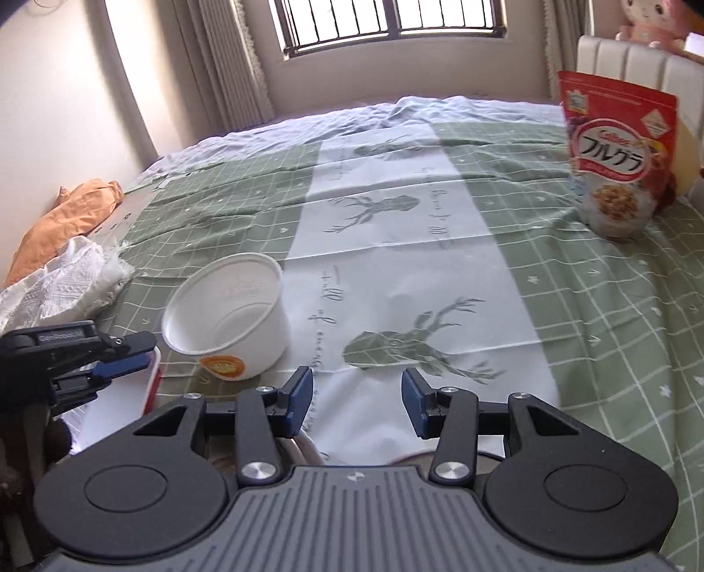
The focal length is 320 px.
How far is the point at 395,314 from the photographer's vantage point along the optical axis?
36.6cm

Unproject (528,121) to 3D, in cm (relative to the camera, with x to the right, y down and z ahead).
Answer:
(52.2, -53.1, 79.6)

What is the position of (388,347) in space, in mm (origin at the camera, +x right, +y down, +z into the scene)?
(33, 53, 338)

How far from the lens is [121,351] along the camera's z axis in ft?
0.651

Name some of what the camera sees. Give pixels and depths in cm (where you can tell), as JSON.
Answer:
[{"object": "orange cloth", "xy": [71, 211]}, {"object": "red cereal bag", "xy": [616, 163], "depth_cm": 34.5}]

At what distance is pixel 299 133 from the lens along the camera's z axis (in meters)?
0.997

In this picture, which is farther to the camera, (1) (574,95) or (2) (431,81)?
(2) (431,81)

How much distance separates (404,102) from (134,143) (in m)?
1.377

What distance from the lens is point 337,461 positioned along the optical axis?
26.0cm

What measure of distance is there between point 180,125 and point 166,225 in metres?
1.485

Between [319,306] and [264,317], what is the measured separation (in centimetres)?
11.6

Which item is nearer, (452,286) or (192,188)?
(452,286)

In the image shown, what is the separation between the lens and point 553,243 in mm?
398

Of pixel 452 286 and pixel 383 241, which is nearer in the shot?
pixel 452 286

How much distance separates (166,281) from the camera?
1.603ft

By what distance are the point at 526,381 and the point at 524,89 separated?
2.025 metres

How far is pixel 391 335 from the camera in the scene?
348mm

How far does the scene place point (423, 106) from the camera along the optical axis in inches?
39.25
